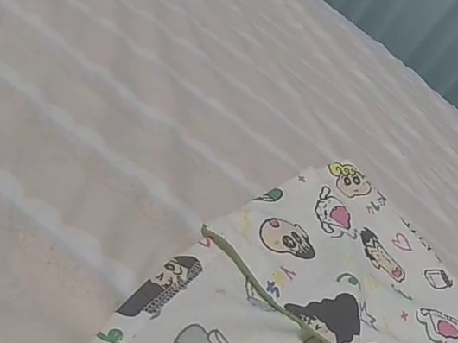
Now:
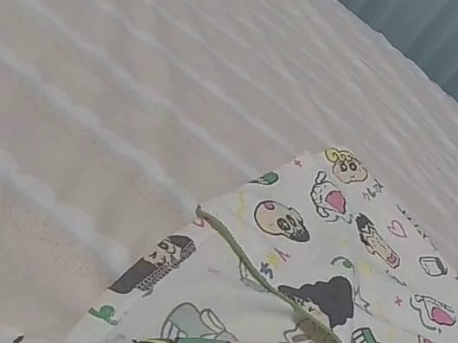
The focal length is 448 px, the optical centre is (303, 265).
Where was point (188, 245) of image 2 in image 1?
[195, 266]
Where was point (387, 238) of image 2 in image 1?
[392, 251]
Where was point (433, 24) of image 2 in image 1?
[433, 33]
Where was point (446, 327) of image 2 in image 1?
[452, 339]
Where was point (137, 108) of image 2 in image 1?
[141, 127]
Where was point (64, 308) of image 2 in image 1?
[72, 332]
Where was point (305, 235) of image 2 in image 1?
[310, 252]
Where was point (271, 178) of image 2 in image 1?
[276, 195]
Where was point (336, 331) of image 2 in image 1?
out of view
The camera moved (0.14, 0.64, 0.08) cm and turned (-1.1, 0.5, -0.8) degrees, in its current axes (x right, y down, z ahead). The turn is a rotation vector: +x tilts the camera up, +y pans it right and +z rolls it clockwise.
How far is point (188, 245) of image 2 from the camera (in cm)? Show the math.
Same point in image 1: (195, 266)
Lens distortion: small
Without the rotation = (195, 266) rotated by (1.1, -0.5, 0.8) degrees = (191, 256)
Shift in y = 256 - 245 = 11 px
Pixels from centre = 256 - 265 = -9 px
Depth = (focal length * move down - pixels from centre * move ahead) / shift = (448 * 0.64 - (-9) * 0.08) / 11 = (286.72 - (-0.72)) / 11 = 287.44 / 11 = 26.1 cm
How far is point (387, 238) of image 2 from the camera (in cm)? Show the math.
Same point in image 1: (392, 251)
Lens distortion: small
Without the rotation = (392, 251) rotated by (1.1, -0.5, 0.8) degrees = (388, 244)
Shift in y = 244 - 238 = 6 px, too small to triangulate
Depth ~ 42.2 cm
